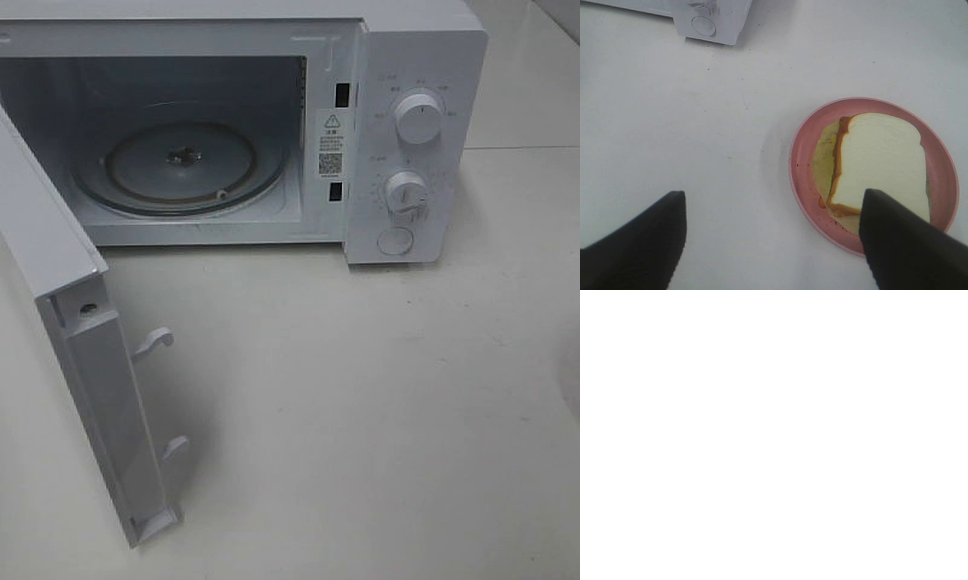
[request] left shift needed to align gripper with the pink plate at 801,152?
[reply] No
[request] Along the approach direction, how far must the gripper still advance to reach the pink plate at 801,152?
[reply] 26.4 centimeters
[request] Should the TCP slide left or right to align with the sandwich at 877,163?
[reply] Right
